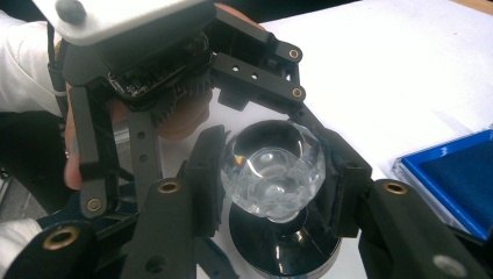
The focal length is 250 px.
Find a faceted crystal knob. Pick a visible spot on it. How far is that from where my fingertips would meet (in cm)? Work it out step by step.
Where the fingertips would meet: at (266, 154), depth ≈ 11.2 cm
Faceted crystal knob: at (272, 171), depth ≈ 8.1 cm
Forward = object depth - fingertip depth = 8.1 - 11.2 = -3.1 cm
Right of the fingertips ≈ 0.0 cm
Down from the fingertips ≈ 0.4 cm
Straight-line distance = √(forward² + right² + down²) = √((-3.1)² + 0.0² + 0.4²) = 3.1 cm
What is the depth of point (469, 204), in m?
0.16
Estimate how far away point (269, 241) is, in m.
0.09
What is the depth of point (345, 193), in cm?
7.6
